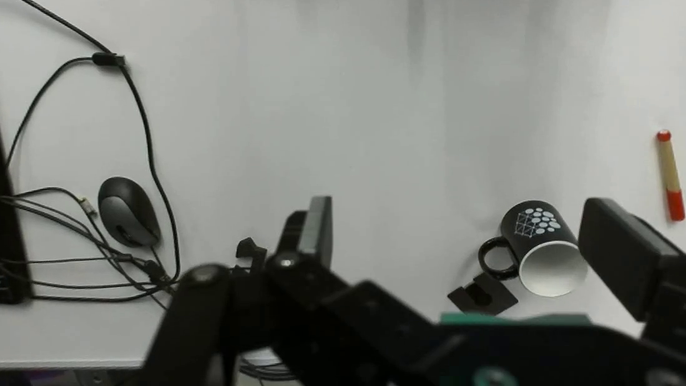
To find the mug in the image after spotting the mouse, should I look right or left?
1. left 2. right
2
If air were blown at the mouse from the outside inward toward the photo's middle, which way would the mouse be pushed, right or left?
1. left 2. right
2
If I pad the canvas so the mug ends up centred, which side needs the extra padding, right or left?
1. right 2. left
1
